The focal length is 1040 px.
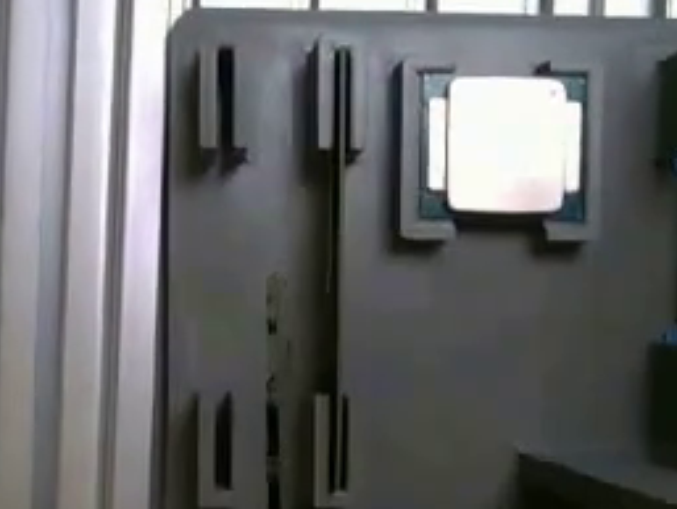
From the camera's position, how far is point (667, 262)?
1.202 feet

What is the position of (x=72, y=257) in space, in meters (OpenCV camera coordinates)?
(-0.088, 0.001, 0.340)

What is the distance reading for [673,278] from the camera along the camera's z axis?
1.201ft

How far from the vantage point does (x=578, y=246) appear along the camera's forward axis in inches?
14.24

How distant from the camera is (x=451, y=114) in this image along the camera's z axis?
0.34 m

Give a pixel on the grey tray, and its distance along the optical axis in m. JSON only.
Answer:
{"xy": [467, 402], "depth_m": 0.350}

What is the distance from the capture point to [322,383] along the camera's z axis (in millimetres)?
340

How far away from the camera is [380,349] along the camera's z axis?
34.6 cm

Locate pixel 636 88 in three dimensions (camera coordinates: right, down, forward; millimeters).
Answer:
(97, -53, 371)

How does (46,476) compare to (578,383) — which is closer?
(46,476)

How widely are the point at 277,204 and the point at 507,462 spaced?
115mm

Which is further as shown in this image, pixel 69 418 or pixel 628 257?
pixel 628 257

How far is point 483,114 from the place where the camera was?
0.35 metres

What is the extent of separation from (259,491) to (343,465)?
0.104 feet

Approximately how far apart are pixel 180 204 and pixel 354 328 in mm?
70

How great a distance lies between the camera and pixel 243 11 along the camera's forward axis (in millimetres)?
351

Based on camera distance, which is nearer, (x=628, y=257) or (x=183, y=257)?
(x=183, y=257)

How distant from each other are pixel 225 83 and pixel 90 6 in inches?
2.12
